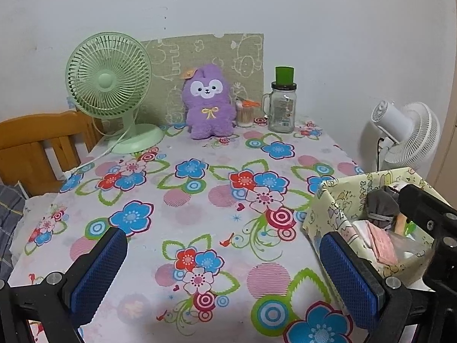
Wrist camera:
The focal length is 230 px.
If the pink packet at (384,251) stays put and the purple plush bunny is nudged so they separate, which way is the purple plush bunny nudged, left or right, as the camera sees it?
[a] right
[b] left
b

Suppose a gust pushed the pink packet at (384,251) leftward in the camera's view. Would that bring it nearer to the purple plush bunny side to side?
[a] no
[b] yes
b

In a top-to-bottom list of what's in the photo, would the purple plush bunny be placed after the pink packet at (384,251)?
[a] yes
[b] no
b

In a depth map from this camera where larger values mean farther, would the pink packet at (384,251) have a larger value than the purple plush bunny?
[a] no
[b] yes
a

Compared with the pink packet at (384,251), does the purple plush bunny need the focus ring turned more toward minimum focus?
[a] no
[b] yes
a

